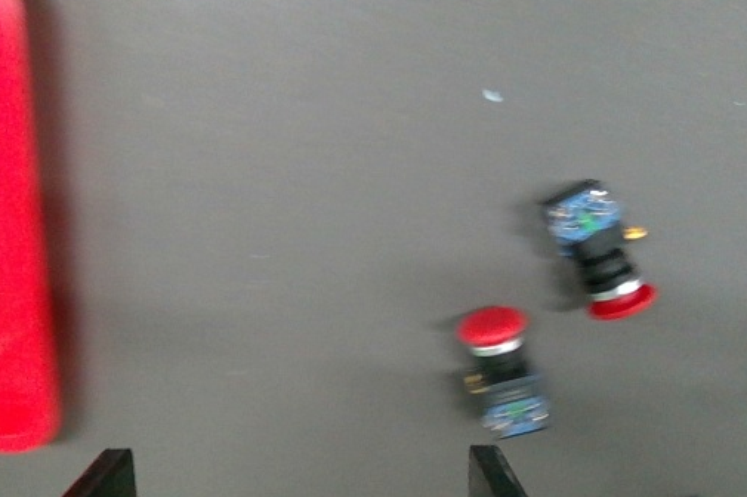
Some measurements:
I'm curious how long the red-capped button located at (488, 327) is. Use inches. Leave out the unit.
1.7
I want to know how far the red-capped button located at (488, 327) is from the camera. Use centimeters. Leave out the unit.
35.1
